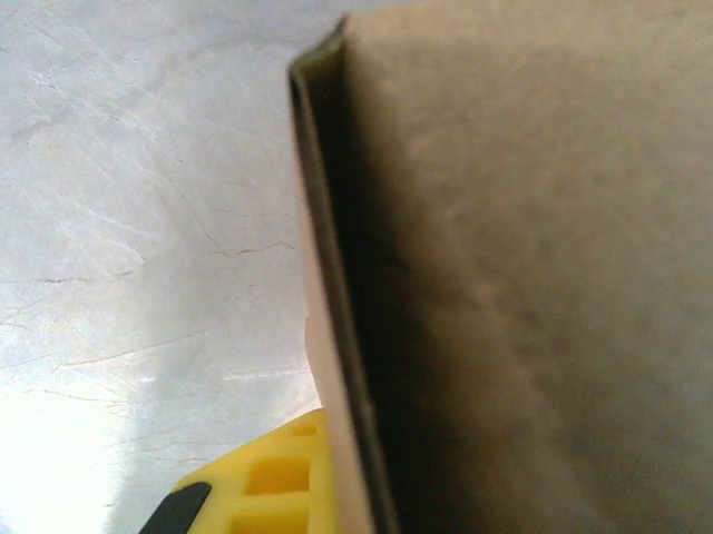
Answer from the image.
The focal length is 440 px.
Camera distance of the spot at [153, 85]? Measure in centimetres. Roughly 23.9 centimeters.
Camera distance of the spot at [255, 329]? Measure in centimetres. Roughly 28.4 centimeters.
Camera distance of the spot at [97, 88]? Measure in centimetres. Roughly 23.3 centimeters.
Camera distance of the spot at [236, 270]? Measure in centimetres. Roughly 27.3 centimeters.
Camera distance of the spot at [274, 223]? Measure in centimetres. Roughly 27.1 centimeters.
Camera distance of the spot at [477, 117]? Measure in centimetres. Roughly 24.5 centimeters.
Distance, the spot at [255, 329] to the spot at [97, 88]? Measure in centimetres. I get 16.4 centimeters.
